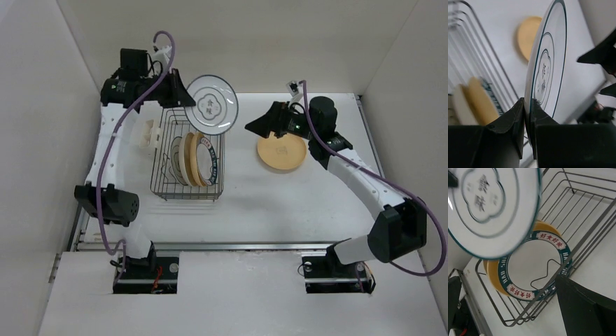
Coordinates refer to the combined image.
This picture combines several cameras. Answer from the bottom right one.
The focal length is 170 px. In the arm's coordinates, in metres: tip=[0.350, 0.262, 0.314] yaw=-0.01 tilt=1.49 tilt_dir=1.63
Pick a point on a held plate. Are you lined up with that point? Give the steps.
Held plate: at (490, 201)
Spot straight below the gripper: (601, 326)
Gap right in the image ≈ -0.013 m
Gap up in the image ≈ 0.098 m
Image right, in the arm's axes = (cos(yaw), sin(yaw)) = (cos(-0.01), sin(-0.01)) = (1.000, -0.010)
Image up, in the arm's axes = (-sin(yaw), cos(yaw)) = (0.010, 1.000)
Move = gap right · image right + gap up · image up = -0.013 · (1.000, -0.010) + 0.098 · (0.010, 1.000) = (-0.012, 0.098) m
Goal = tip + move = (0.350, 0.262) + (-0.012, 0.098) = (0.338, 0.360) m
Length of the move = √((-0.012)² + 0.098²) = 0.099 m
Lined up (within 0.02 m)? 0.099 ≥ 0.02, so no
